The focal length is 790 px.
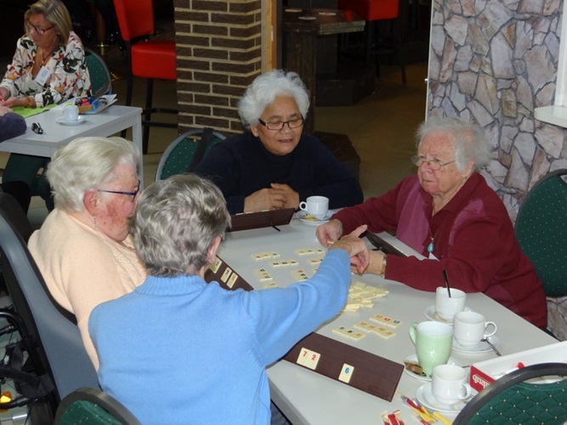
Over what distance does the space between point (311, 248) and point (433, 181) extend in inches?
18.8

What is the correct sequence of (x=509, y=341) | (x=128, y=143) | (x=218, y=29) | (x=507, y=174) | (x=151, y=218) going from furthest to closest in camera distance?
(x=218, y=29), (x=507, y=174), (x=128, y=143), (x=509, y=341), (x=151, y=218)

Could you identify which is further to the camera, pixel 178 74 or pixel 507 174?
pixel 178 74

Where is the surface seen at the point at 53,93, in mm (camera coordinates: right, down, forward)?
(-1318, -679, 4516)

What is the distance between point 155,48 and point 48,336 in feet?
13.0

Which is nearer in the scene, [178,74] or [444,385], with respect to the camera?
[444,385]

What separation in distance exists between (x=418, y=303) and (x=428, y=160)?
1.82ft

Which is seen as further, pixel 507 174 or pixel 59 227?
pixel 507 174

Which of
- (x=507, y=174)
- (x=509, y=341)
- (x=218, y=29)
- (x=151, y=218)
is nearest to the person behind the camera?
(x=151, y=218)

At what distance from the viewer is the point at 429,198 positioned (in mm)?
2777

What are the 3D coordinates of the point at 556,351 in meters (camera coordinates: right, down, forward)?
(0.66, 0.34, 1.92)

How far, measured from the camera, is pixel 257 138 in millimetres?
3303

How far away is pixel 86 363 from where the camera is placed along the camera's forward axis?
89.1 inches

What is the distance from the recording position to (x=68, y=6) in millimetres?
9656

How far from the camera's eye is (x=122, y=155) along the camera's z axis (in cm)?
243

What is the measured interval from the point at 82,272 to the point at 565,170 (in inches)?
69.2

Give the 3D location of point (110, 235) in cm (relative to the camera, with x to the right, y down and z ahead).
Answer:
(-53, 7, 241)

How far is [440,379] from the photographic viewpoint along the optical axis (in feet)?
5.93

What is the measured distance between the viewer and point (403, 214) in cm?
290

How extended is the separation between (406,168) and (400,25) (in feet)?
12.8

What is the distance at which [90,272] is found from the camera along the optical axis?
2154 millimetres

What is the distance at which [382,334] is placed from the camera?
216cm

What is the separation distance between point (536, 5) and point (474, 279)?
1.65m
